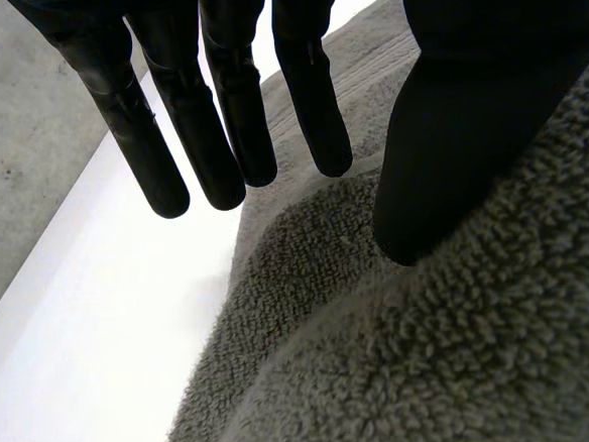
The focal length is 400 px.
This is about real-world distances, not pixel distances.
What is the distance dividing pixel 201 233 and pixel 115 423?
0.113 m

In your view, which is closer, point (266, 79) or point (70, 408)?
point (70, 408)

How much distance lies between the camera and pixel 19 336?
36.6 cm

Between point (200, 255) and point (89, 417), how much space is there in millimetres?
106

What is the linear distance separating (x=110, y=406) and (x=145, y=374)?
27mm

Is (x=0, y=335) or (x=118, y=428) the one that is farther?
(x=0, y=335)

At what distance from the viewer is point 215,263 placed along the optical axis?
221mm

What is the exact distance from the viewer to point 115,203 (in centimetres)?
40.4

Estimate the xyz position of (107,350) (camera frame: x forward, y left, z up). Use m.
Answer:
(0.242, 0.116, -0.080)

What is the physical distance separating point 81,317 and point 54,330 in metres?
0.041

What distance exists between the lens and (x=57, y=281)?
1.256ft

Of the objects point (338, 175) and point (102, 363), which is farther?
point (102, 363)

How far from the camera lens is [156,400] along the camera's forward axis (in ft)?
0.615

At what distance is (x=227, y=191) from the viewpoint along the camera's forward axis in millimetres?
134

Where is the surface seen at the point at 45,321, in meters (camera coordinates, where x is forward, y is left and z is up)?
(0.341, 0.217, -0.088)

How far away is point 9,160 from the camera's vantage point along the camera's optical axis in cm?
54.9

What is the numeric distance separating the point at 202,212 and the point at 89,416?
135 mm

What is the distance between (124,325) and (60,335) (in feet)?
0.314

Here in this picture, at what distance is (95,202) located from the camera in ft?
1.503

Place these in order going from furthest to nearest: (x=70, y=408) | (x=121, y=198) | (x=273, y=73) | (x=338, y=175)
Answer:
1. (x=121, y=198)
2. (x=273, y=73)
3. (x=70, y=408)
4. (x=338, y=175)

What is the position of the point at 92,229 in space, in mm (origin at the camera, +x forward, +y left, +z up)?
(403, 207, -9)

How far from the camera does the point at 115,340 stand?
9.52 inches

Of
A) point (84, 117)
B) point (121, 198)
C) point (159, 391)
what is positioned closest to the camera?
point (159, 391)
